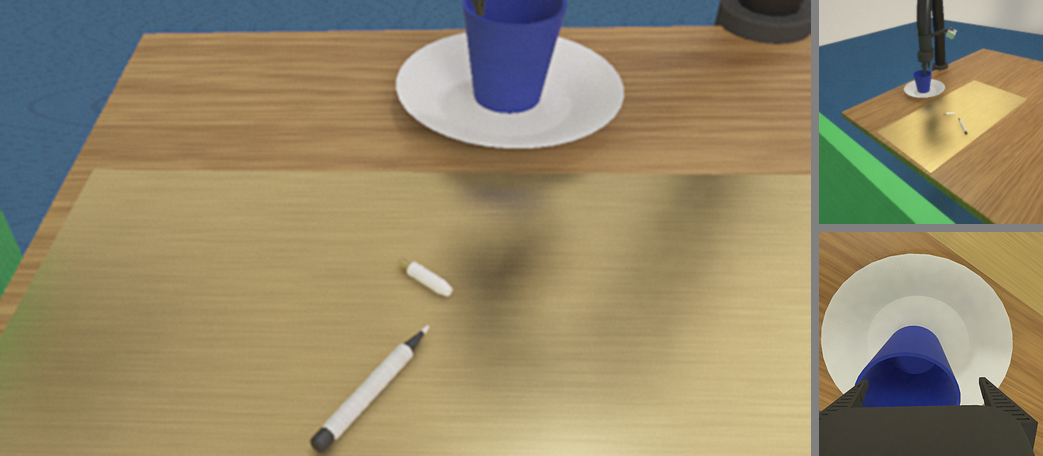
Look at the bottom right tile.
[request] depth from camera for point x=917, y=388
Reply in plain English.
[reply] In camera coordinates, point x=917, y=388 has a depth of 27.3 cm.
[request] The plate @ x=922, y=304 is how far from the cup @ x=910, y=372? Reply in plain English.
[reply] Between the cup @ x=910, y=372 and the plate @ x=922, y=304, the distance is 7.7 cm.
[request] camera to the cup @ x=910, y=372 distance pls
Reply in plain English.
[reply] The z-distance from the camera to the cup @ x=910, y=372 is 29.2 cm.
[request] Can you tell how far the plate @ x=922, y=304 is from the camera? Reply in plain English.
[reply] The plate @ x=922, y=304 is at a depth of 26.4 cm.
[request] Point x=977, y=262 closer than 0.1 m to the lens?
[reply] no
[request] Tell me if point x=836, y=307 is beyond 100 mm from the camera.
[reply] yes
